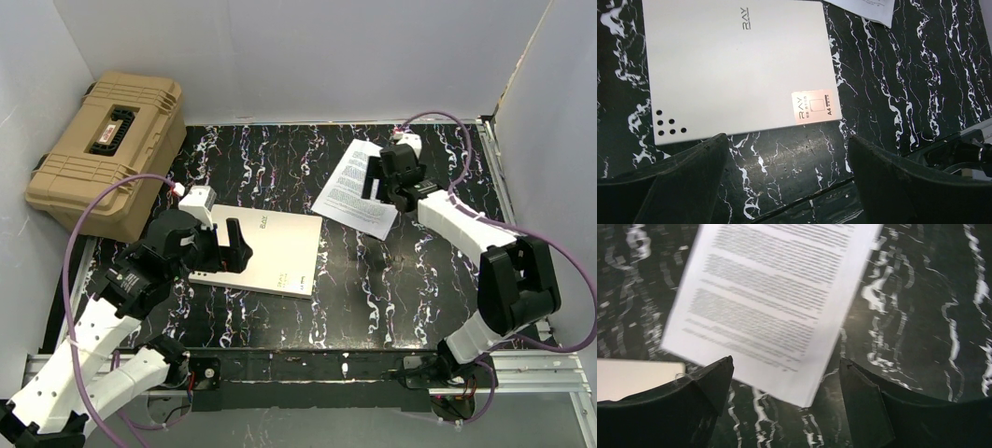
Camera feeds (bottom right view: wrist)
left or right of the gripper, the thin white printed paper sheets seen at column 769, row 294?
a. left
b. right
a. left
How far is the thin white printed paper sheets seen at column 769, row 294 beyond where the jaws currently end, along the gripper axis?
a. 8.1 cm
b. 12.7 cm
b. 12.7 cm
